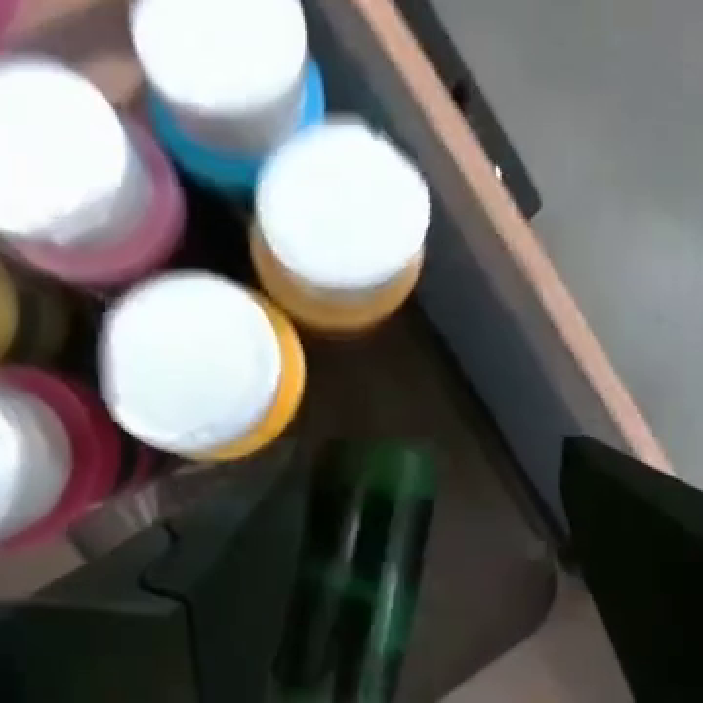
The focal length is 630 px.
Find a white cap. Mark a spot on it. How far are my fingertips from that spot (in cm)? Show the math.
Where the fingertips would meet: pixel (446, 462), depth ~ 10.9 cm
White cap: pixel (190, 344), depth ~ 9.6 cm
Forward = object depth - fingertip depth = 9.6 - 10.9 = -1.3 cm
Right of the fingertips ~ -4.0 cm
Down from the fingertips ~ -2.0 cm
Total distance = sqrt(forward**2 + right**2 + down**2) = sqrt((-1.3)**2 + (-4.0)**2 + (-2.0)**2) = 4.7 cm
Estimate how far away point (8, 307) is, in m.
0.128
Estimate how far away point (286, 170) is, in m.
0.100
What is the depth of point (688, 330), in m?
1.142
